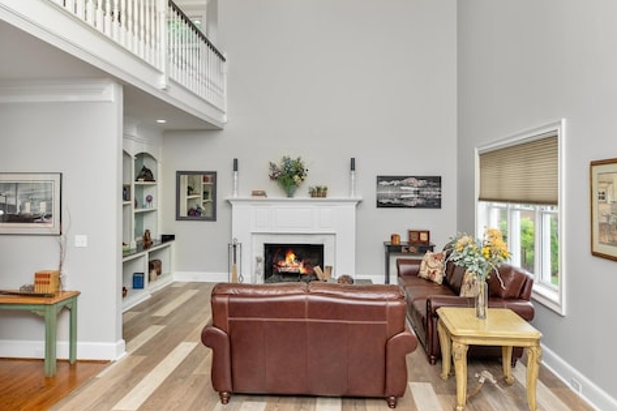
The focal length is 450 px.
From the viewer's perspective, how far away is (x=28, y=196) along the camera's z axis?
439cm

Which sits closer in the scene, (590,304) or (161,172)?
(590,304)

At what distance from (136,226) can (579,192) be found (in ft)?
20.6

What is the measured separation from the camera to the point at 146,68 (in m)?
4.65

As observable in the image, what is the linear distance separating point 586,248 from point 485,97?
2.94 metres

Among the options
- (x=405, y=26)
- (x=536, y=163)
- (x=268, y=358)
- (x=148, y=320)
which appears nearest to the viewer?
(x=268, y=358)

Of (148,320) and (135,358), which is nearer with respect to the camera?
(135,358)

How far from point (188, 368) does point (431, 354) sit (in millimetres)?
2224

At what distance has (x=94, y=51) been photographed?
145 inches

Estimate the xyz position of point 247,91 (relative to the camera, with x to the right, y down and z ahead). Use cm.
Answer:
(-106, -196, 765)

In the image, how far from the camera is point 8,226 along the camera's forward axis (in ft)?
14.5

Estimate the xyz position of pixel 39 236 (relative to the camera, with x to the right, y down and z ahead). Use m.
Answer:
(-2.63, 0.30, 4.42)

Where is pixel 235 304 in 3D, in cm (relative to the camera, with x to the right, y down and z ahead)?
(-53, 72, 332)

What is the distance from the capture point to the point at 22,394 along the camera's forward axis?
3.65m

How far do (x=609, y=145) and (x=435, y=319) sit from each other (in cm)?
202

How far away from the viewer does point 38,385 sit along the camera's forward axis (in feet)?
12.6

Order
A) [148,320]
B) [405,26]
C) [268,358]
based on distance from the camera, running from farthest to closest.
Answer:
[405,26], [148,320], [268,358]

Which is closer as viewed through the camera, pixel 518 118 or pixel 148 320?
pixel 518 118

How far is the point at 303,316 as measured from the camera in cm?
330

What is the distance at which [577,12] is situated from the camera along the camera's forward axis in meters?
3.54

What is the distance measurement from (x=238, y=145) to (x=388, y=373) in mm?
5229

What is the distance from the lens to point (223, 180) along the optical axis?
778cm

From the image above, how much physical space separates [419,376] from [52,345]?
10.5ft
